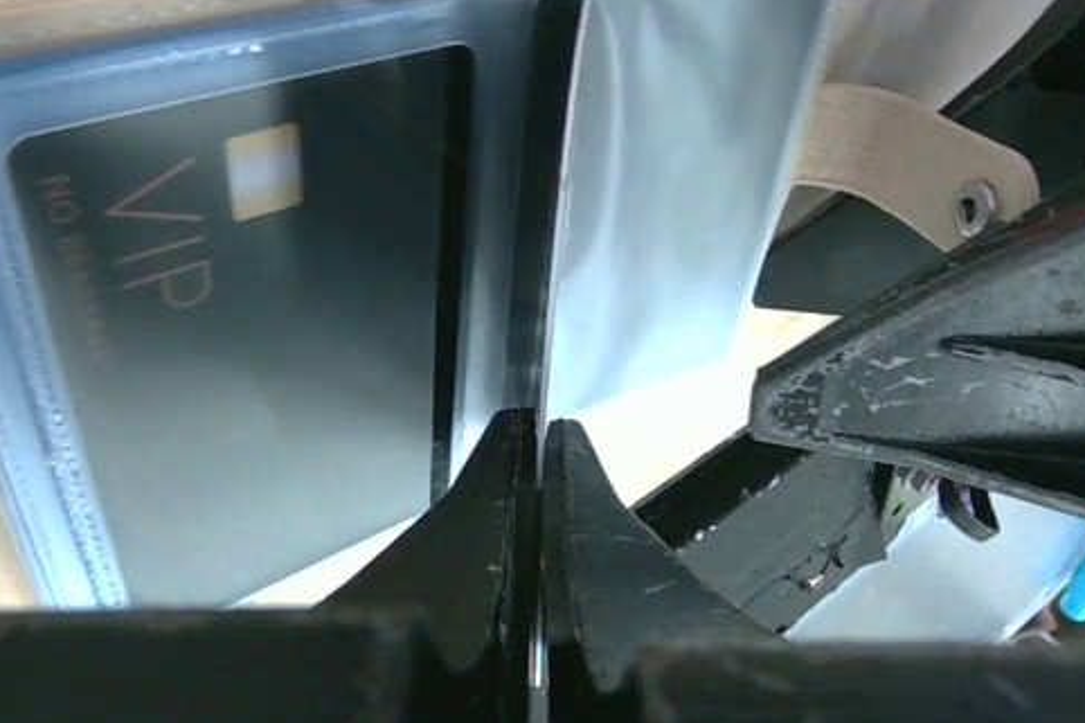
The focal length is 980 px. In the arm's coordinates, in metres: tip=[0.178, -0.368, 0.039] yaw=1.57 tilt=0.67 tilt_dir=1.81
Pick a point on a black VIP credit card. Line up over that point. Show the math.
Black VIP credit card: at (244, 215)
Where the gripper would land: (445, 353)
Gap right in the image ≈ -0.028 m
Gap up in the image ≈ 0.040 m
Image right, in the arm's axes = (cos(yaw), sin(yaw)) = (cos(1.57), sin(1.57)) = (0.001, 1.000)
Image up, in the arm's axes = (-sin(yaw), cos(yaw)) = (-1.000, 0.001)
Move = gap right × image right + gap up × image up = -0.028 × (0.001, 1.000) + 0.040 × (-1.000, 0.001) = (-0.040, -0.028) m
Target = tip + move = (0.178, -0.368) + (-0.040, -0.028) = (0.138, -0.396) m
Distance to move = √((-0.040)² + (-0.028)²) = 0.049 m
Already lined up (within 0.02 m)? 0.049 ≥ 0.02, so no
